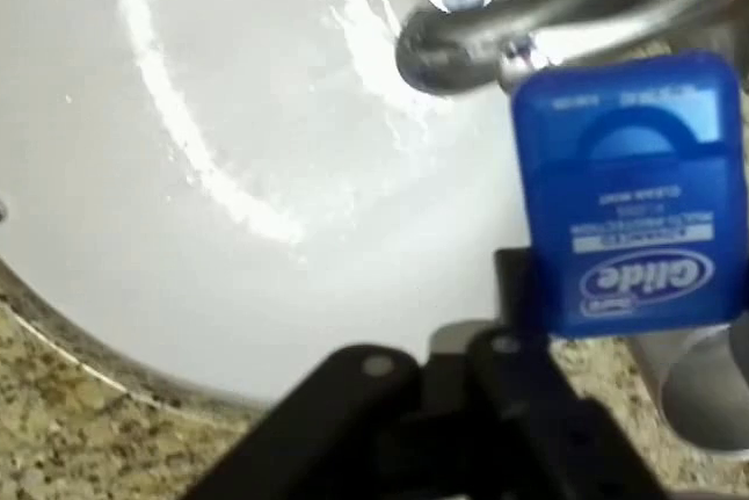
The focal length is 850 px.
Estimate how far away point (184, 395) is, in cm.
50.4
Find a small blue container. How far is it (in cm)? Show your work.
Pixel: (628, 125)
Edges: (621, 64), (655, 329)
Apparent size = √((655 - 621)² + (329 - 64)²) = 267 px
Physical size ≈ 4.8 cm
Distance from the camera = focal length · physical size / apparent size = 850 · 4.8 / 267 = 15.3 cm
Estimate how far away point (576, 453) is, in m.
0.09
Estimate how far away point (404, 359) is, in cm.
12.0
